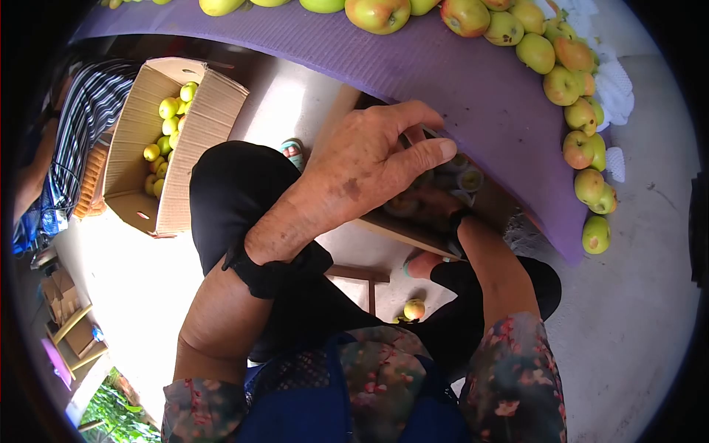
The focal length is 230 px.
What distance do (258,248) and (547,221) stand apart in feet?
1.21

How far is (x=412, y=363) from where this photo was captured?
0.23 meters

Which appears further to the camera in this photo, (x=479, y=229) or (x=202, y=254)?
(x=479, y=229)

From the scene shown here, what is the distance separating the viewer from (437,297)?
768mm

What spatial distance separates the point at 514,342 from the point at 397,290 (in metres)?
0.58

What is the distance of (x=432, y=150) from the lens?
0.485 ft

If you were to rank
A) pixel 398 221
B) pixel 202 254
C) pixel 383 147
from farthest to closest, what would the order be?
pixel 398 221 → pixel 202 254 → pixel 383 147

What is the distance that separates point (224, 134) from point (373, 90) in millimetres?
425

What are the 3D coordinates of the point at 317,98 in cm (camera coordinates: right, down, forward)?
(-12.8, -38.1, 57.7)

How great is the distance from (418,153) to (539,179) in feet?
0.77

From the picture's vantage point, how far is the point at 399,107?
0.14 metres

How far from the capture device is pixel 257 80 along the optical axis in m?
0.52

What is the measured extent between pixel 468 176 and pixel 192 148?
0.69 m

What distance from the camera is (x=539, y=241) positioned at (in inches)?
18.65

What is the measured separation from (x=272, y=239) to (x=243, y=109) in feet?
2.02

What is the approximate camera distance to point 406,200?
20.10 inches

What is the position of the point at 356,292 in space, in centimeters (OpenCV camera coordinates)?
(-1.5, 20.7, 72.9)

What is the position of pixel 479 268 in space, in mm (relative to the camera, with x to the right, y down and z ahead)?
(177, 59, 306)

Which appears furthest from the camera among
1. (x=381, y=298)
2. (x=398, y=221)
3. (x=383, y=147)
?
(x=381, y=298)

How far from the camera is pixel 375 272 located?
70.0cm

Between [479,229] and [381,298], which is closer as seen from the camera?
[479,229]

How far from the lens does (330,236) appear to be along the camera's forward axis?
0.66m
